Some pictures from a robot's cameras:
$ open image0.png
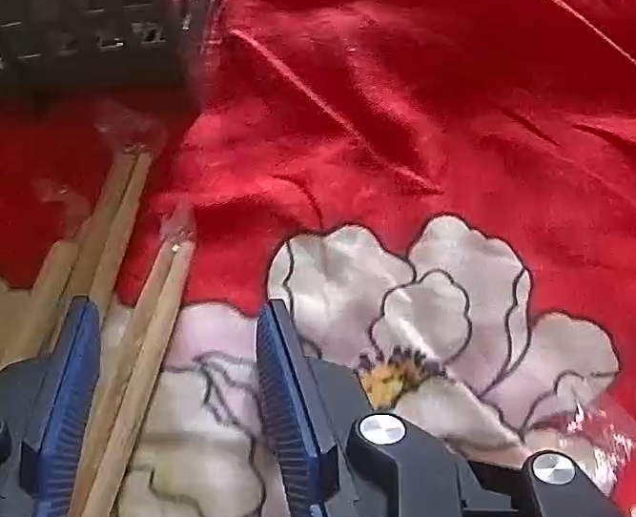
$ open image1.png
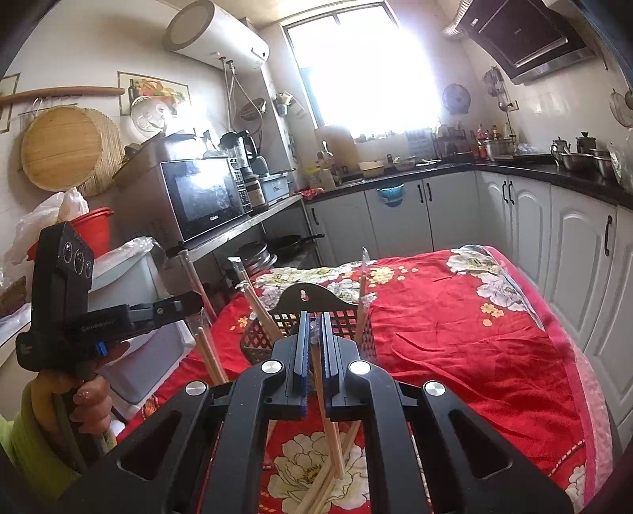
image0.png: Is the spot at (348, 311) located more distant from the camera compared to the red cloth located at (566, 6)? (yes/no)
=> no
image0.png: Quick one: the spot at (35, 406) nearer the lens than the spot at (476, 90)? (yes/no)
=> yes
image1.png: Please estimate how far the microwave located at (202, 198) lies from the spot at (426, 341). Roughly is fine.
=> 770mm
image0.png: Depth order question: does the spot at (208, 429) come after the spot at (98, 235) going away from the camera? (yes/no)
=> no
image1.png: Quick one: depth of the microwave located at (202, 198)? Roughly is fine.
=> 748mm
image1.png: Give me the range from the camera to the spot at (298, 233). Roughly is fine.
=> 1759mm
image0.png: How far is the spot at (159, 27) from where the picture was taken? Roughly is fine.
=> 148mm
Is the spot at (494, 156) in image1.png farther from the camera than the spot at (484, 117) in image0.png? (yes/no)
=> yes
